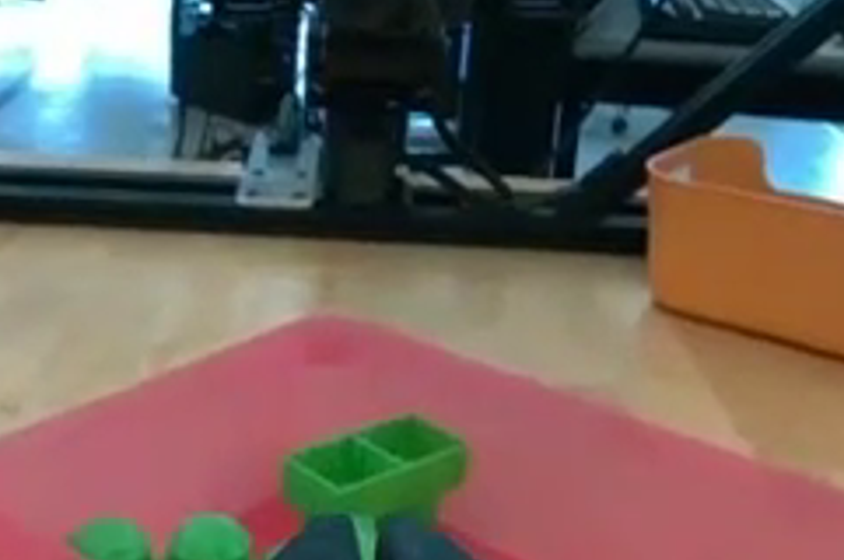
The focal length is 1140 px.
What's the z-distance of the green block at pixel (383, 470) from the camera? About 0.401 meters.
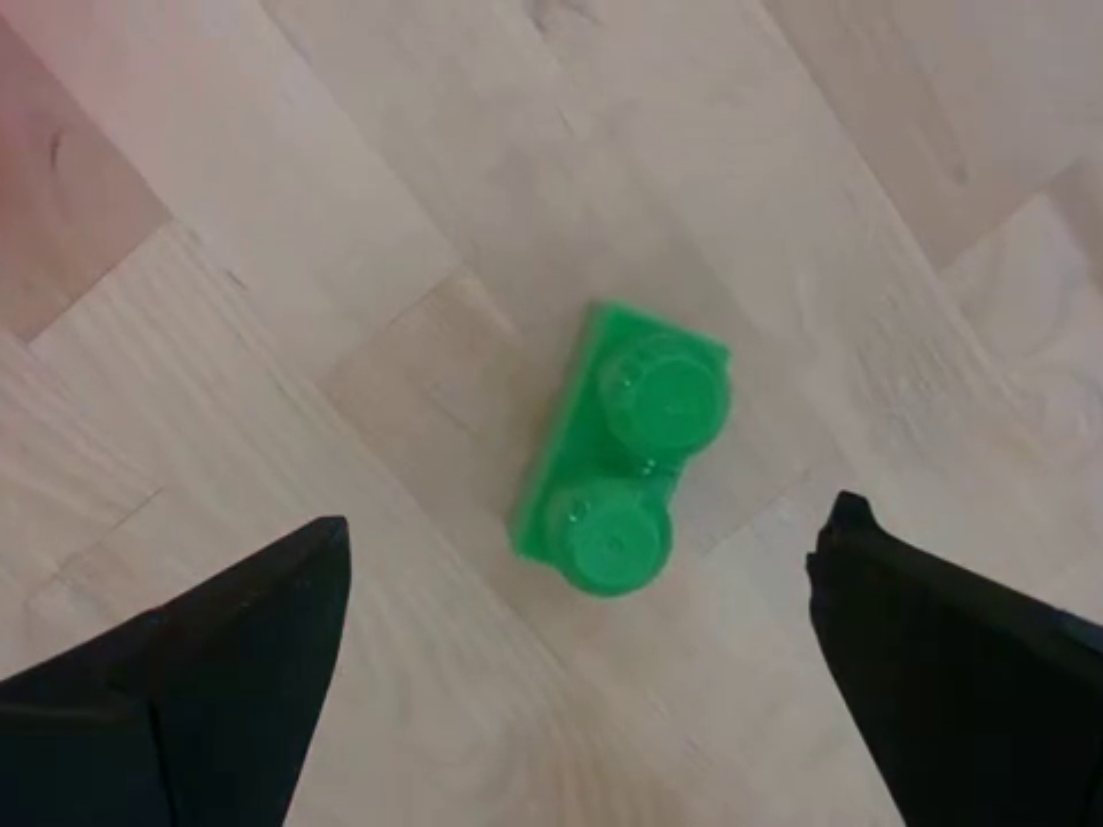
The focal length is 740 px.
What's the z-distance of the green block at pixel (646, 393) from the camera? About 0.152 meters.
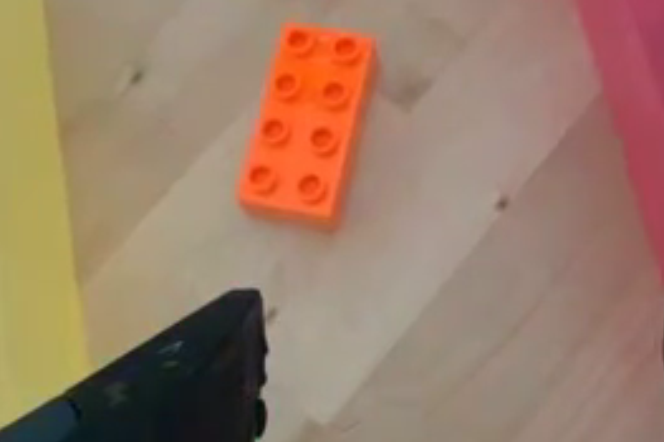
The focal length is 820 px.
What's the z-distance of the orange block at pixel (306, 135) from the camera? About 0.261 meters.
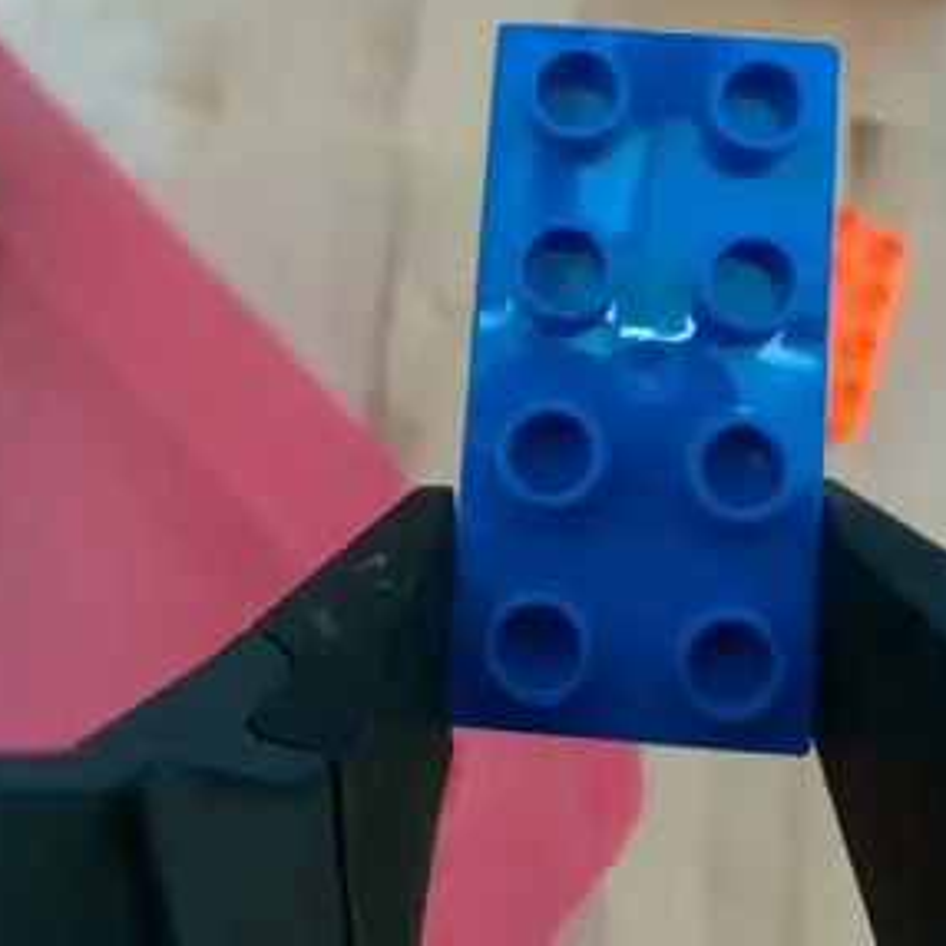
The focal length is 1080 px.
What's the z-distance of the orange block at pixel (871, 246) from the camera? About 0.298 meters.
